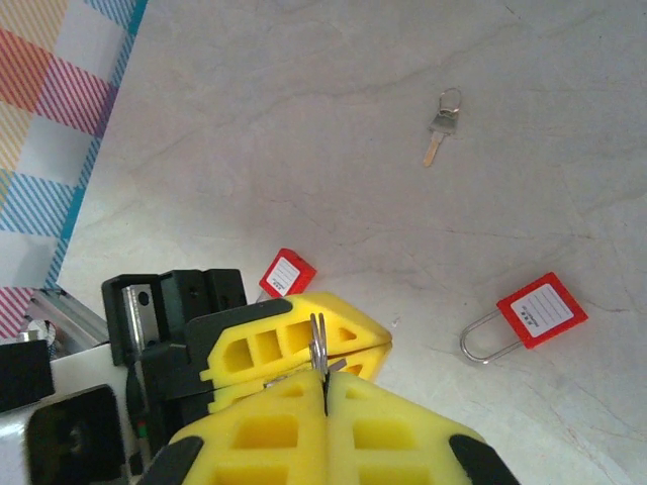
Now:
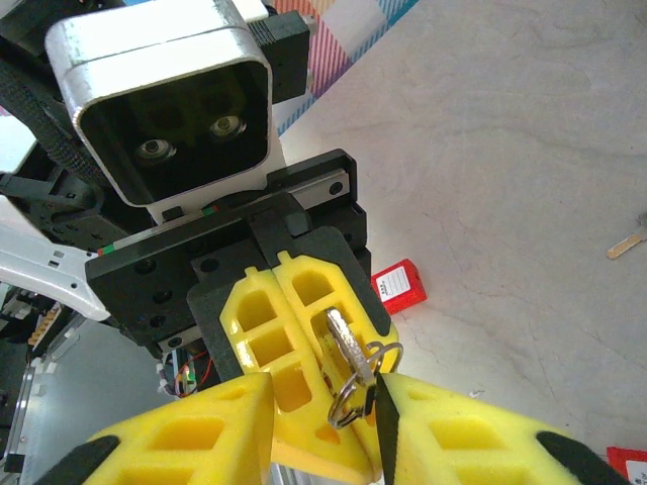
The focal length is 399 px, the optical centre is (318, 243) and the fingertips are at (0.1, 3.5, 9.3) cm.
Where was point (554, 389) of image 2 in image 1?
[444, 284]
